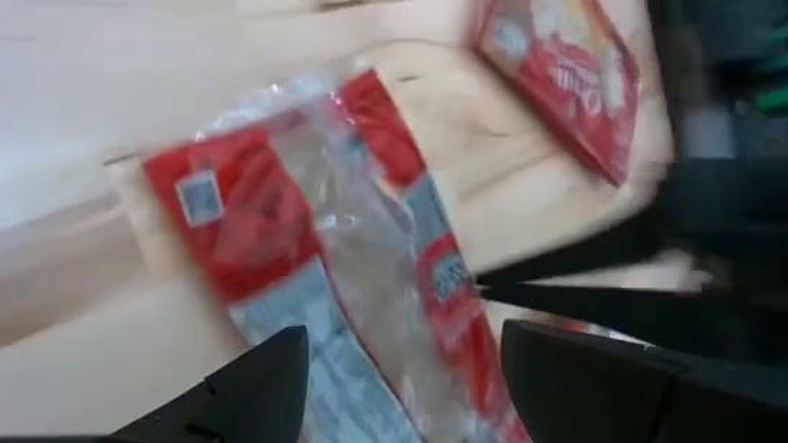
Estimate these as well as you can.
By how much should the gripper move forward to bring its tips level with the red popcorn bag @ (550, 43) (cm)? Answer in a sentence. The red popcorn bag @ (550, 43) lies ahead of the gripper tips, along the gripper axis, by 21.2 centimetres.
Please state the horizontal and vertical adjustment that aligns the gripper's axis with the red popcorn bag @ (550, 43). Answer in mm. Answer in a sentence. Aligning the claw with the red popcorn bag @ (550, 43) in the end effector's frame takes 104 millimetres to the right and 85 millimetres up.
